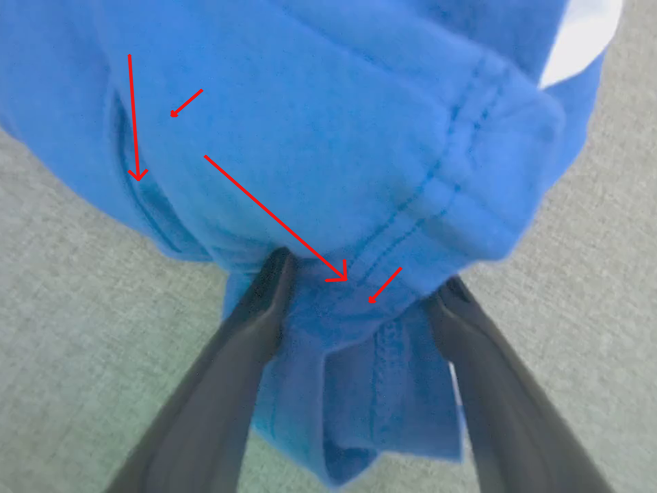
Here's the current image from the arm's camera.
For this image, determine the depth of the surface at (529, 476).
I'd estimate 5.4cm.

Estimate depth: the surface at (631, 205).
Approximately 13.0cm.

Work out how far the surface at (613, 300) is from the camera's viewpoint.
Close to 12.2cm.

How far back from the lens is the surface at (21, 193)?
Depth: 11.8cm.

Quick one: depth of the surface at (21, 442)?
Somewhere near 10.5cm.

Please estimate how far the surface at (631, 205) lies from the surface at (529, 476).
Looks like 13.3cm.

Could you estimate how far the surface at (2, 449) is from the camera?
Around 10.5cm.

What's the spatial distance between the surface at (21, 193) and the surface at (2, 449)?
Looks like 8.3cm.

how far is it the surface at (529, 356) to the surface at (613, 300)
Straight line: 4.3cm.

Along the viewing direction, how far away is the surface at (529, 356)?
The camera is 11.5cm from the surface at (529, 356).

